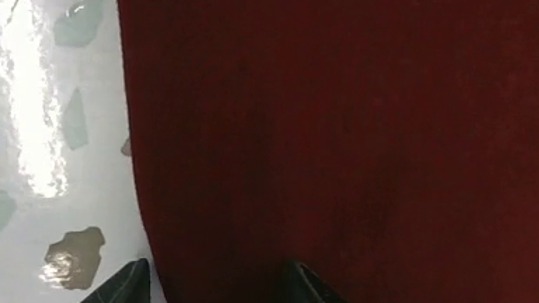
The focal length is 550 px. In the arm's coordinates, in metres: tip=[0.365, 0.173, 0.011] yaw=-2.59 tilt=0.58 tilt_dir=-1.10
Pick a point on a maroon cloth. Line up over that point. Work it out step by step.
Maroon cloth: pixel (390, 66)
Going straight down, the gripper lands at: (213, 275)
Error right in the picture ≈ 0.042 m
Error up in the picture ≈ 0.054 m
Picture right, in the arm's axes = (cos(yaw), sin(yaw)) = (cos(-2.59), sin(-2.59)) = (-0.852, -0.524)
Picture up, in the arm's axes = (-sin(yaw), cos(yaw)) = (0.524, -0.852)
Move = error right × picture right + error up × picture up = 0.042 × (-0.852, -0.524) + 0.054 × (0.524, -0.852) = (-0.007, -0.068) m
Target = tip + move = (0.365, 0.173) + (-0.007, -0.068) = (0.358, 0.105) m
Length of the move = √((-0.007)² + (-0.068)²) = 0.068 m
Lined up to begin with (within 0.02 m)? 0.068 ≥ 0.02, so no
